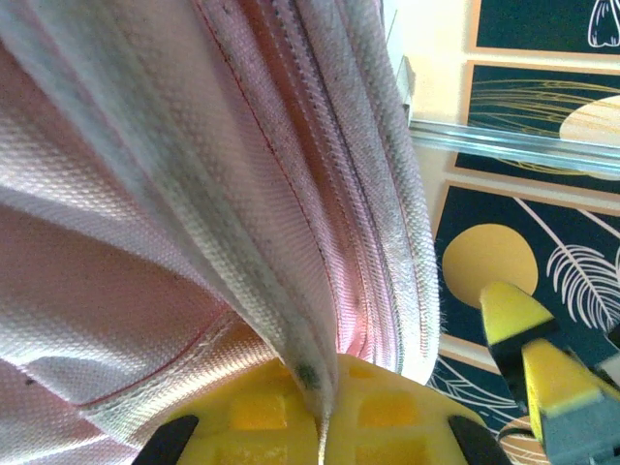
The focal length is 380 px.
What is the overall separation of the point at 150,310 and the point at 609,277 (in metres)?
0.862

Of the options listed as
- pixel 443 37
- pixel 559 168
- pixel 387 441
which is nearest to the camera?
pixel 387 441

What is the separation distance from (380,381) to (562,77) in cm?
67.8

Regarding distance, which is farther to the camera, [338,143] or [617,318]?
[617,318]

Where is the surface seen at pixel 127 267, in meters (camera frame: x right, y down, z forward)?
(-0.037, 0.007, 0.078)

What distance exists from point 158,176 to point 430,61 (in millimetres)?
676

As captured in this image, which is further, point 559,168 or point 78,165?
point 559,168

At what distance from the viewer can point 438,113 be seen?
0.785m

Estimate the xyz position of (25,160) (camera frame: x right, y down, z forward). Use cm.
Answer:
(-4.5, -1.2, 6.1)

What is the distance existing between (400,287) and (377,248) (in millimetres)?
13

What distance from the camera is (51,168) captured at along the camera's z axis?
0.062 metres

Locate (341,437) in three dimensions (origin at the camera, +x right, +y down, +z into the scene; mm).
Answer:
(5, 33, 62)

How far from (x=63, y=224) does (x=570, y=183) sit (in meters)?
0.894

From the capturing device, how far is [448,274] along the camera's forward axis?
2.609 feet

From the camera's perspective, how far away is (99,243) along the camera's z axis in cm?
7.6

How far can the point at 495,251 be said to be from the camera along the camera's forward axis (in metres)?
0.776

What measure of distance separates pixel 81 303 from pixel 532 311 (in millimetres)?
360

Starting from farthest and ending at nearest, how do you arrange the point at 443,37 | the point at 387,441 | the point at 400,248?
the point at 443,37 → the point at 400,248 → the point at 387,441

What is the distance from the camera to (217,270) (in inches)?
2.48

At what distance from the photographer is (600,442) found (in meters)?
0.225

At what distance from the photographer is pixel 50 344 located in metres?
0.073

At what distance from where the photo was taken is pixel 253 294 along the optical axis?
6.5cm

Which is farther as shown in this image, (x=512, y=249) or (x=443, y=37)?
(x=512, y=249)
